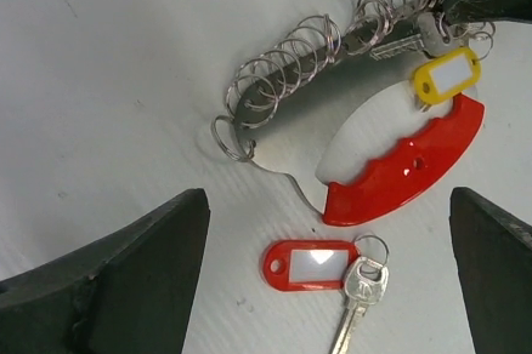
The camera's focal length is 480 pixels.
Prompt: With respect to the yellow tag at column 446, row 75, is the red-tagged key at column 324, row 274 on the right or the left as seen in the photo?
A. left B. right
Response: A

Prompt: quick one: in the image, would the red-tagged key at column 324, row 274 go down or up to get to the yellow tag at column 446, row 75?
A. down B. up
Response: B

